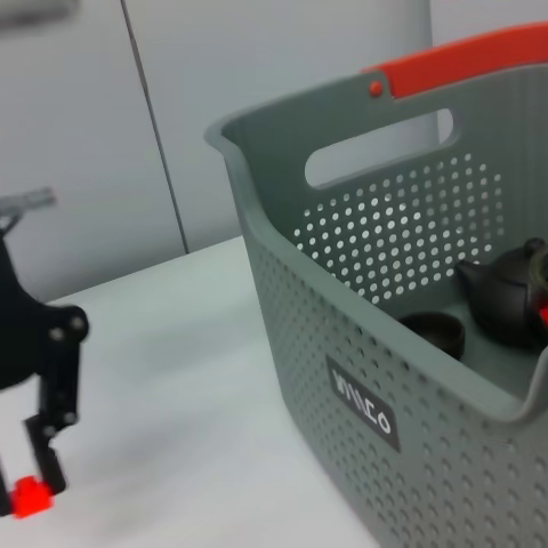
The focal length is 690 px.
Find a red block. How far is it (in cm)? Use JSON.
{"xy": [32, 497], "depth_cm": 35.2}
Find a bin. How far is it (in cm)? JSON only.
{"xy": [401, 377], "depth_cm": 25.0}
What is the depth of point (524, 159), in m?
0.482
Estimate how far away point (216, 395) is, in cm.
48.8
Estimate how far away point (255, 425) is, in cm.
45.1
